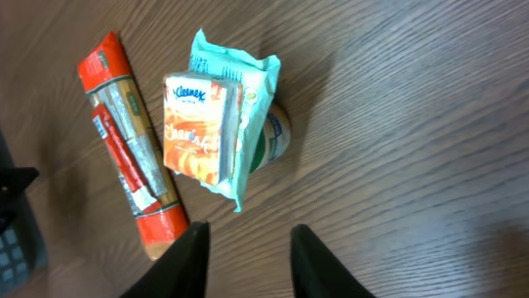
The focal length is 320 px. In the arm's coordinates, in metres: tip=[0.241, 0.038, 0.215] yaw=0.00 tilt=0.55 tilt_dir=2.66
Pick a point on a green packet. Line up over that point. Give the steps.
Green packet: pixel (221, 62)
Where the gripper would land: (371, 121)
Offset right in the picture ≈ -0.091 m
Offset up in the picture ≈ 0.053 m
Picture right, in the arm's axes = (cos(yaw), sin(yaw)) = (cos(0.00), sin(0.00)) = (1.000, 0.000)
Picture up, in the arm's axes = (-sin(yaw), cos(yaw)) = (0.000, 1.000)
Move = offset right × picture right + offset up × picture up = -0.091 × (1.000, 0.000) + 0.053 × (0.000, 1.000) = (-0.091, 0.053) m
Target = tip + move = (0.241, 0.038) + (-0.091, 0.053) = (0.150, 0.091) m
Distance to move = √((-0.091)² + 0.053²) = 0.105 m
Lined up before the move (within 0.02 m)? 0.105 ≥ 0.02, so no
